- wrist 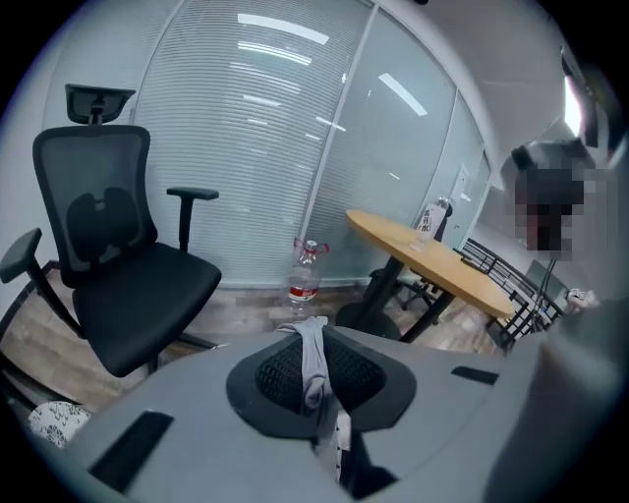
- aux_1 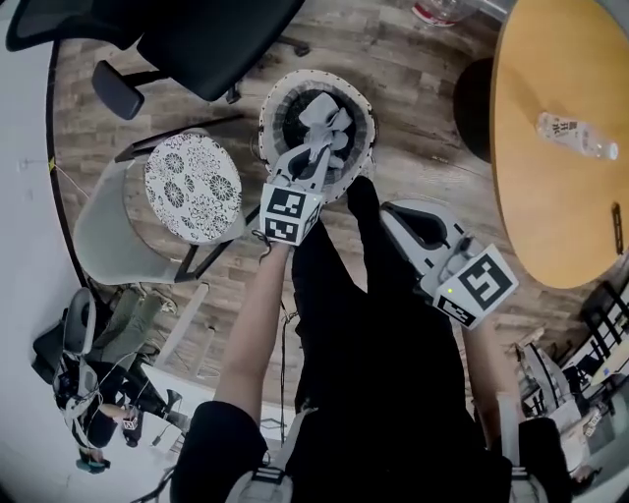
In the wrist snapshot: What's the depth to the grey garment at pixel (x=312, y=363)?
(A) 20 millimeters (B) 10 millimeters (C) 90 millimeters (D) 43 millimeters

(C)

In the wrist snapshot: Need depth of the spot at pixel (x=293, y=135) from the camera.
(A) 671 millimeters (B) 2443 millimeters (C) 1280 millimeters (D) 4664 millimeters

(A)

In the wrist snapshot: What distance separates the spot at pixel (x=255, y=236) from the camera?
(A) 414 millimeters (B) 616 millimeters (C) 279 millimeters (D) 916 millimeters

(D)

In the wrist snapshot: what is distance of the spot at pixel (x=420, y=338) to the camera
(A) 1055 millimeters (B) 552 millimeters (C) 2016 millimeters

(A)

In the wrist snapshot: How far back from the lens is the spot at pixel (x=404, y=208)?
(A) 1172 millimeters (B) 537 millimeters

(A)

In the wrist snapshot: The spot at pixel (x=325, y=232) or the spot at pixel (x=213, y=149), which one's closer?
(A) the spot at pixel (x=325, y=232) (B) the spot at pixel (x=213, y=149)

(B)

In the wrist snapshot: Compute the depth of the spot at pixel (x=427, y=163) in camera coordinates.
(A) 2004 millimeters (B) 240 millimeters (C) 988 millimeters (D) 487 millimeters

(C)

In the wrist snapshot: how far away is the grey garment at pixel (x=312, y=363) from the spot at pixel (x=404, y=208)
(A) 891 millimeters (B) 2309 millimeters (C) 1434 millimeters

(C)

